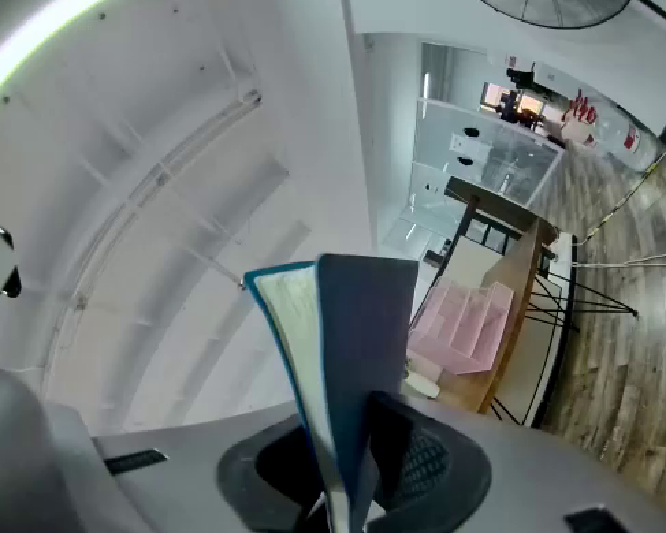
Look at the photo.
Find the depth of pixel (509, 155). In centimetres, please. ~238.7 cm
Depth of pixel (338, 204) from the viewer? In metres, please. ~3.002 m
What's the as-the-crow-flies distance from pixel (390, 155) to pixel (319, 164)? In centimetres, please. ~177.3 cm
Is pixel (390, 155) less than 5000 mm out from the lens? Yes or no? yes
